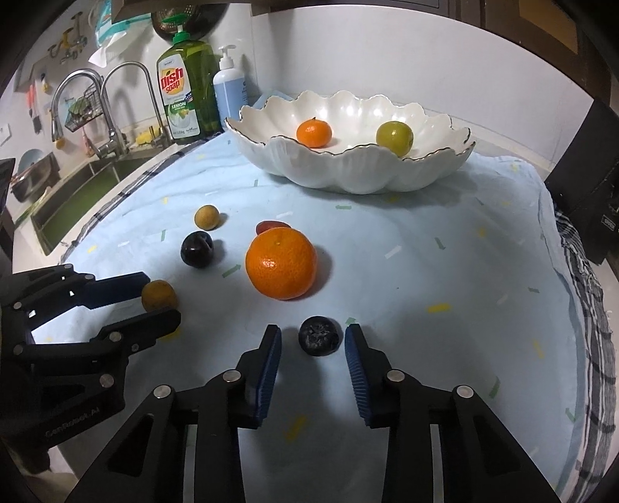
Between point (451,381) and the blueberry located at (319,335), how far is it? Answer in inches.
3.2 inches
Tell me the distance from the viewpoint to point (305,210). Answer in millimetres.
204 millimetres
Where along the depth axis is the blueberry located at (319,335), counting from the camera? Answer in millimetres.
120 millimetres
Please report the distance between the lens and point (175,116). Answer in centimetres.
33.8 centimetres
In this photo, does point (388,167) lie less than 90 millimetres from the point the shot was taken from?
no
